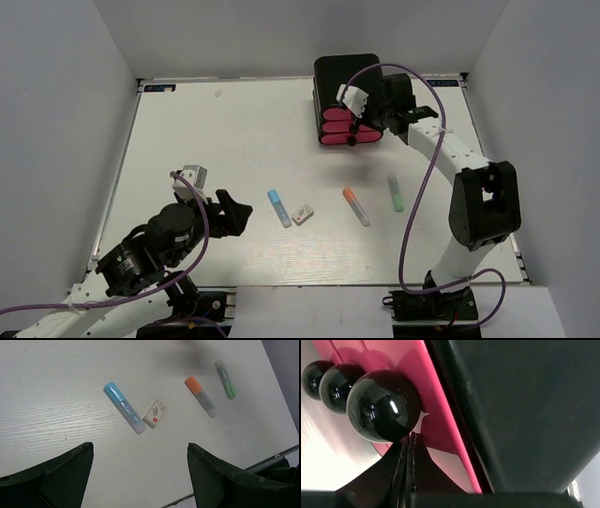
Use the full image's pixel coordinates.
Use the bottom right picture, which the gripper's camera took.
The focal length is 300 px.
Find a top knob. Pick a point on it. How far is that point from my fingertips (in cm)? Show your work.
Where the fingertips would meet: at (410, 440), depth ≈ 14.9 cm
Top knob: at (383, 407), depth ≈ 11.3 cm
Ahead = object depth - fingertip depth = 11.3 - 14.9 = -3.6 cm
Right of the fingertips ≈ -0.8 cm
Down from the fingertips ≈ -1.6 cm
Distance = sqrt(ahead^2 + right^2 + down^2) = sqrt((-3.6)^2 + (-0.8)^2 + (-1.6)^2) = 4.0 cm
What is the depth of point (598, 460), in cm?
47.3
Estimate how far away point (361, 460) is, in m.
0.289
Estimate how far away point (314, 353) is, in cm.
25.1
